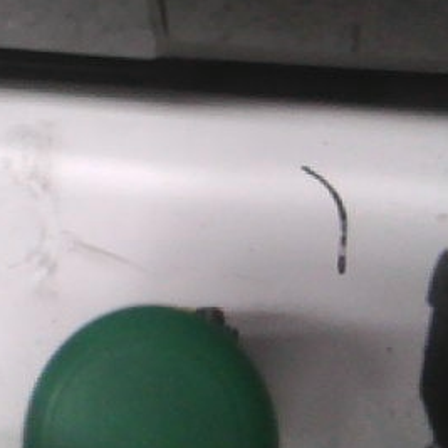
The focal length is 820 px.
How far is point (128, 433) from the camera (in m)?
0.122
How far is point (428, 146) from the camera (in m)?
0.207
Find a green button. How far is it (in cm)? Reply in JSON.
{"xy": [151, 427], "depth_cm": 12.2}
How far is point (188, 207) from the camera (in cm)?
20.7
